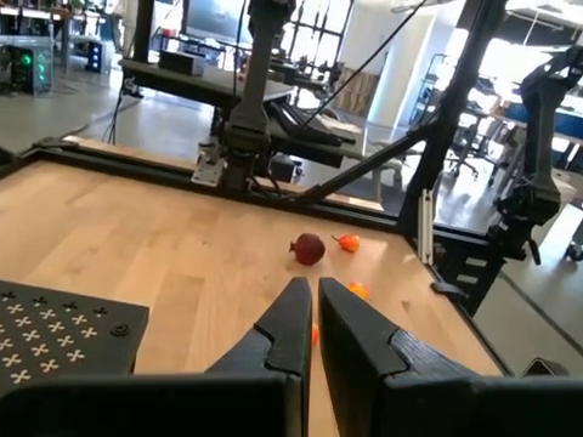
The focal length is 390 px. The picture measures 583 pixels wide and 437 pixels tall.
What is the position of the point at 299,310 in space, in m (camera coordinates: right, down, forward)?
(0.002, 0.019, 0.083)

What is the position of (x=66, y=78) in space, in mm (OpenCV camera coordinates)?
(-3137, -1953, 5322)

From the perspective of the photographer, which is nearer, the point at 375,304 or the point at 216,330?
the point at 216,330

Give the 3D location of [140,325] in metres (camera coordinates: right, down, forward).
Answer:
(-0.080, 0.057, 0.205)

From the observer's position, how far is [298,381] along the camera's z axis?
56mm

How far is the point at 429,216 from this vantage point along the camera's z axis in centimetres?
77.6

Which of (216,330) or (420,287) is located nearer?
(216,330)

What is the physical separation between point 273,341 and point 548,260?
4094 mm

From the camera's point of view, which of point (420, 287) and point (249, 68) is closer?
point (420, 287)

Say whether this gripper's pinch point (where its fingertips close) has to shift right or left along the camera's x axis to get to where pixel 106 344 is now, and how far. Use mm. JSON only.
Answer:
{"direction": "left", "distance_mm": 96}

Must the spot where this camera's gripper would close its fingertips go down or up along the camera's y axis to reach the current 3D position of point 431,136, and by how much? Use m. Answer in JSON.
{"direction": "up", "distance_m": 0.173}

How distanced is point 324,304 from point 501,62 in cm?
562.3

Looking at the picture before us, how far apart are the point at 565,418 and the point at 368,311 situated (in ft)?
0.154

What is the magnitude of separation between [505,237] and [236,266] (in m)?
0.615

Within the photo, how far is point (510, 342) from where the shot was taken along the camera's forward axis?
7.012ft

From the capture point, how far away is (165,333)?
0.395m

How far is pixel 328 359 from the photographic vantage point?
92 millimetres

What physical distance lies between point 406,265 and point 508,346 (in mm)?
1799

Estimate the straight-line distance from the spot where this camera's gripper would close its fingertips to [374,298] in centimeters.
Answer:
48.2

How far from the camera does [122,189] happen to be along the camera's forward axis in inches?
26.72

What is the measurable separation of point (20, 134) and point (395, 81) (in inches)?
163.96

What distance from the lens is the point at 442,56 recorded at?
4.787m

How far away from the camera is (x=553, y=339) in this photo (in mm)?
2291

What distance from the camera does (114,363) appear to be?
17.7cm

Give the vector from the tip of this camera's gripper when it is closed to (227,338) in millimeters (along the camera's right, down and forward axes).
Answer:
(-74, 107, 305)

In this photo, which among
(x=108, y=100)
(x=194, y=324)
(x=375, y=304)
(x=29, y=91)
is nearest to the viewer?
(x=194, y=324)

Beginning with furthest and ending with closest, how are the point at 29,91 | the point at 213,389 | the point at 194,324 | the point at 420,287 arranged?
1. the point at 29,91
2. the point at 420,287
3. the point at 194,324
4. the point at 213,389
